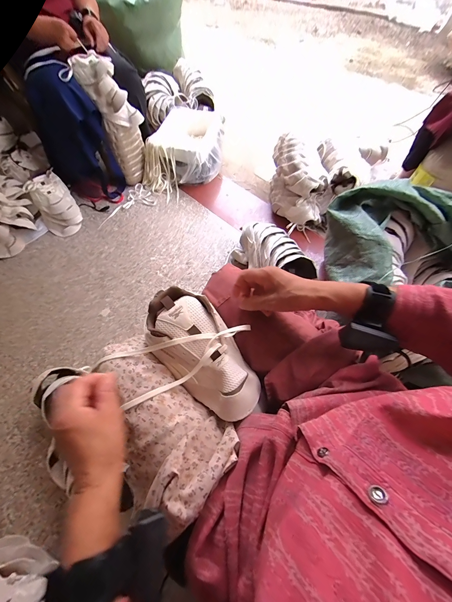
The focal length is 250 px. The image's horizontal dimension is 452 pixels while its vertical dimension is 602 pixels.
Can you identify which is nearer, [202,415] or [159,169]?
[202,415]

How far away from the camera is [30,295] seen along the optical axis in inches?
38.40

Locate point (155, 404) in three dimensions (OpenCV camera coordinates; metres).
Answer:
(-0.099, 0.146, 0.354)

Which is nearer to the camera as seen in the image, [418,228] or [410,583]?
[410,583]

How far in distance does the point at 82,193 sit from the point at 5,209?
1.026 feet

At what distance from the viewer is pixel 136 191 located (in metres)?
1.241

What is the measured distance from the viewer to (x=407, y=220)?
0.632 metres

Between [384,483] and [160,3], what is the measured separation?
2222 millimetres

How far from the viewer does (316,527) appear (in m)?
0.186

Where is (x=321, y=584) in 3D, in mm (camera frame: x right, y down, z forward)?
(63, 186, 165)

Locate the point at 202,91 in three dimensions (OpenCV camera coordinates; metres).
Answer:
(-0.137, -1.219, 1.458)

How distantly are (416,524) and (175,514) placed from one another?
9.85 inches

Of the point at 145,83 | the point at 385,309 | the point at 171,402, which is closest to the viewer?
the point at 385,309

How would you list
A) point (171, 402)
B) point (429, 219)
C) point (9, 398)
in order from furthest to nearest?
point (9, 398), point (429, 219), point (171, 402)

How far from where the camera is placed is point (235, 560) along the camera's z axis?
0.277 metres

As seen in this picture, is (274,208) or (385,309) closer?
(385,309)

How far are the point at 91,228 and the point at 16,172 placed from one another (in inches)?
17.01

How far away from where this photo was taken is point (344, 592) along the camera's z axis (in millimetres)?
159

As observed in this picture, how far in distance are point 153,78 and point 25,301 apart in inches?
54.49

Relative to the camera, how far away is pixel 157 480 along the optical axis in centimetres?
31.5

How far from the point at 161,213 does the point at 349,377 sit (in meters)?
1.084

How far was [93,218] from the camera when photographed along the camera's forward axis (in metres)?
1.175

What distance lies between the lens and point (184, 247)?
106.0cm
